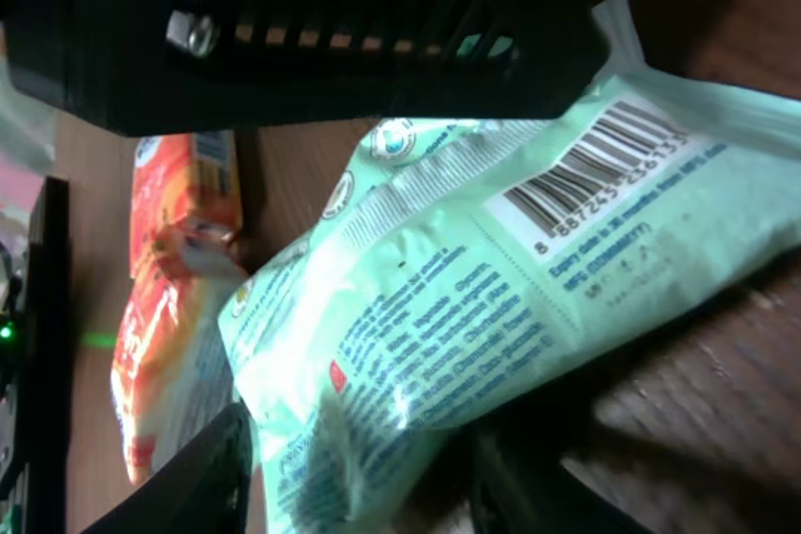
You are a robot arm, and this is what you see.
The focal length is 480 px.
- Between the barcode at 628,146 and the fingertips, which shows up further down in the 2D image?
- the fingertips
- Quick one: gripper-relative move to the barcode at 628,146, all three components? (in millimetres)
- 44 mm to the right / 57 mm up / 5 mm forward
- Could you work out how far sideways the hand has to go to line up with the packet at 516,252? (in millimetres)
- 26 mm to the right
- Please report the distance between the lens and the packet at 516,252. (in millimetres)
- 75 mm
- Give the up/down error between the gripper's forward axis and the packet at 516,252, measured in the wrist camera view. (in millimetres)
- 42 mm up
